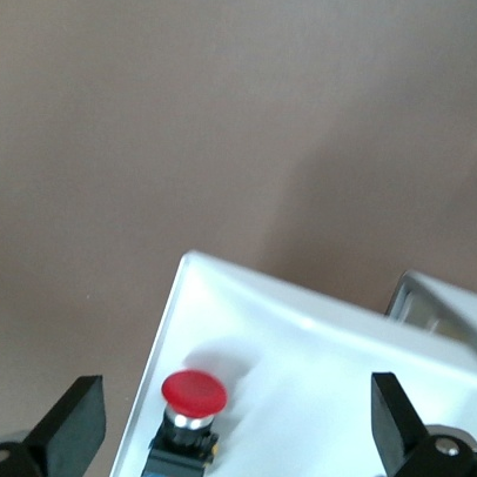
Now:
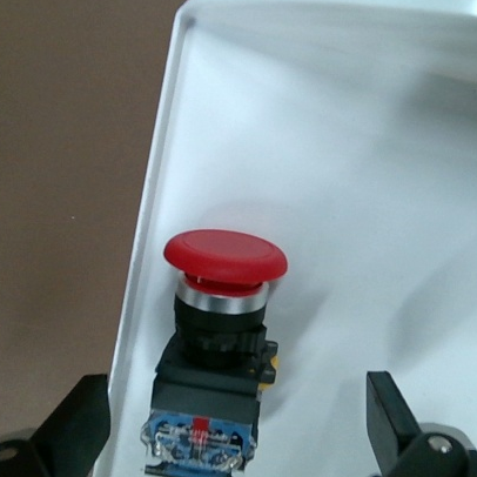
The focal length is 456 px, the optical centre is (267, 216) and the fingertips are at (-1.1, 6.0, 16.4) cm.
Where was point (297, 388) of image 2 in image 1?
[227, 460]
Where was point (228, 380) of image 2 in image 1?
[188, 459]
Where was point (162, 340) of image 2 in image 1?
[153, 429]
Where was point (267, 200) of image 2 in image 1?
[220, 351]
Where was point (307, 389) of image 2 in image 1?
[231, 459]
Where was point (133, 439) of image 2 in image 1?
out of view
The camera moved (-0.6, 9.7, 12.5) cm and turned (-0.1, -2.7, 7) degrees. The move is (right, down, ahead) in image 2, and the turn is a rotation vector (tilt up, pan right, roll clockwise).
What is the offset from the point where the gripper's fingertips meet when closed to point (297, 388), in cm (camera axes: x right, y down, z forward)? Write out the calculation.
Same point in image 1: (227, 460)
Lens distortion: small
Corrected for the turn = (227, 460) rotated by (0.1, 2.7, -7) degrees = (278, 460)
Disparity in y = 460 - 388 = 72 px
Pixels from centre = 460 - 216 = 244 px
Depth = (focal length * move down - pixels from centre * move ahead) / disparity = (456 * 9.7 - 244 * 12.5) / 72 = (4423.2 - 3050) / 72 = 1373.2 / 72 = 19.1 cm
Right of the camera = (x - centre x) * depth / focal length = (297 - 267) * 19.1 / 456 = 1.3 cm
Down from the camera = (y - centre y) * depth / focal length = (388 - 216) * 19.1 / 456 = 7.2 cm
Offset = (right, down, depth) - fingertips = (1.3, 7.2, 19.1) - (-1.1, 6.0, 16.4) = (2.4, 1.2, 2.7) cm
Between the fingers? no
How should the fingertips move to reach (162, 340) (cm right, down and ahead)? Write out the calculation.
Same point in image 1: (153, 429)
Lens distortion: small
Corrected for the turn = (153, 429) rotated by (0.1, 2.7, -7) degrees = (202, 437)
Disparity in y = 437 - 340 = 97 px
Pixels from centre = 437 - 216 = 221 px
Depth = (focal length * move down - pixels from centre * move ahead) / disparity = (456 * 9.7 - 221 * 12.5) / 97 = (4423.2 - 2762.5) / 97 = 1660.7 / 97 = 17.1 cm
Right of the camera = (x - centre x) * depth / focal length = (162 - 267) * 17.1 / 456 = -3.9 cm
Down from the camera = (y - centre y) * depth / focal length = (340 - 216) * 17.1 / 456 = 4.7 cm
Offset = (right, down, depth) - fingertips = (-3.9, 4.7, 17.1) - (-1.1, 6.0, 16.4) = (-2.8, -1.3, 0.7) cm
Between the fingers? maybe
